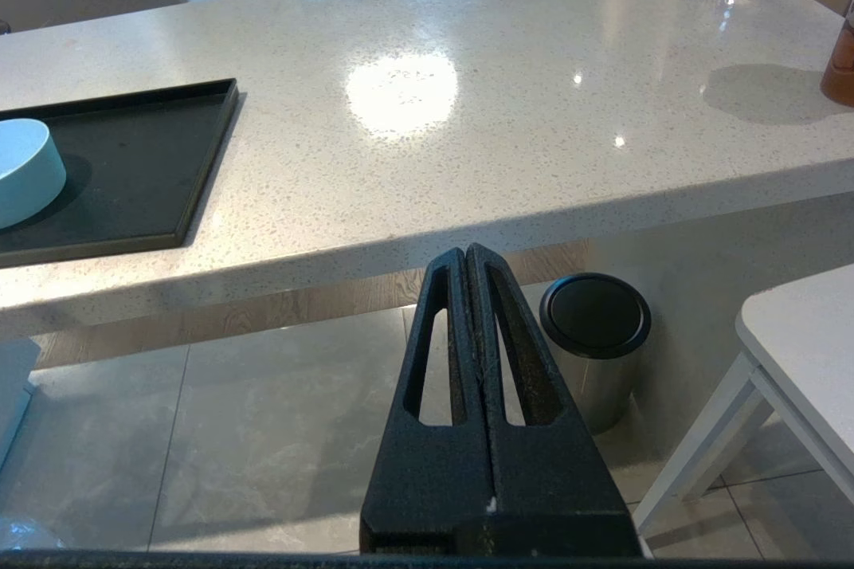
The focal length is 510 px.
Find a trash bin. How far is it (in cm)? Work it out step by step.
Location: (594, 311)
Edges: (576, 275), (630, 394)
Span in the image = sqrt((630 - 576)^2 + (394 - 275)^2) = 131 px
Physical span ≈ 26.4 cm
Depth = focal length * physical span / span in the image = 510 * 26.4 / 131 = 102.8 cm
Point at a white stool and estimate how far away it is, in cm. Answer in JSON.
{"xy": [832, 368], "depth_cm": 41.6}
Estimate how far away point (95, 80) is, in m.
0.634
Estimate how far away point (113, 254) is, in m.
0.413
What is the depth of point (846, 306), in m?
0.449
